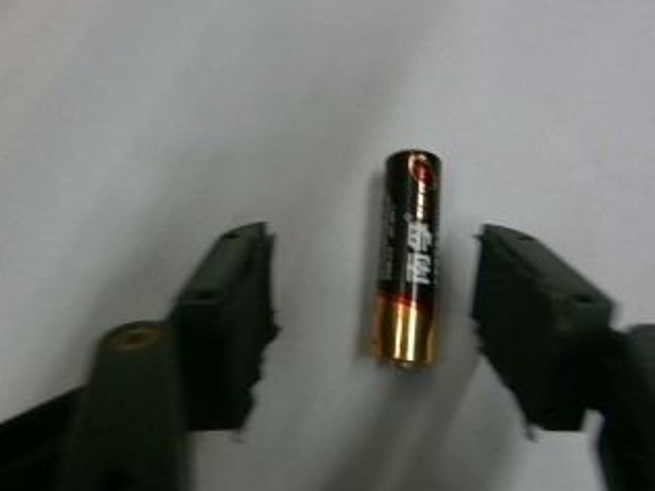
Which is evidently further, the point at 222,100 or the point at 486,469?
the point at 222,100

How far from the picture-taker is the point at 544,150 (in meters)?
0.116

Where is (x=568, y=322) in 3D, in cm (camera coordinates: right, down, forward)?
(3.5, 1.1, 6.4)

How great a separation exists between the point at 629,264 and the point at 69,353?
0.139m

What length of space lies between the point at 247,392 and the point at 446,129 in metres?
0.084

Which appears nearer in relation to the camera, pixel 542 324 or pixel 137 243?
pixel 542 324

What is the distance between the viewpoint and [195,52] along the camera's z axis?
0.129m

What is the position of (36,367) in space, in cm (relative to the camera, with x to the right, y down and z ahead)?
(-7.2, 3.0, 11.0)

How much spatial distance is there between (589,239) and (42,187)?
5.67 inches

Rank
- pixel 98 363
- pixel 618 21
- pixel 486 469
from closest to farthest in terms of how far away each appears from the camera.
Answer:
pixel 98 363 → pixel 486 469 → pixel 618 21

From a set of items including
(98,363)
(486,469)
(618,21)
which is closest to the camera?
(98,363)

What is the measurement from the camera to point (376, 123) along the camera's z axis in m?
0.121

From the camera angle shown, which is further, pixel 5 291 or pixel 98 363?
pixel 5 291

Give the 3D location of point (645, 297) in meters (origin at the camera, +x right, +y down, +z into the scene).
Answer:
(0.076, 0.012, 0.107)

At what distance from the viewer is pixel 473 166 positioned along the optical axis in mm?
116

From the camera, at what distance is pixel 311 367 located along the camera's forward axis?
0.351 ft

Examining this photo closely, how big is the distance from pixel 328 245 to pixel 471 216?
3.7 cm

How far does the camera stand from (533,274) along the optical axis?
0.073m

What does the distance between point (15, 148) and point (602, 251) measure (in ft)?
0.521

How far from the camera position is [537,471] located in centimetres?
9.9

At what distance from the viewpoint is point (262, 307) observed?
0.088 m

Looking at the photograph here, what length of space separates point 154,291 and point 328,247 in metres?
0.045

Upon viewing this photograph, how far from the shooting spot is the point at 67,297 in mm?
114
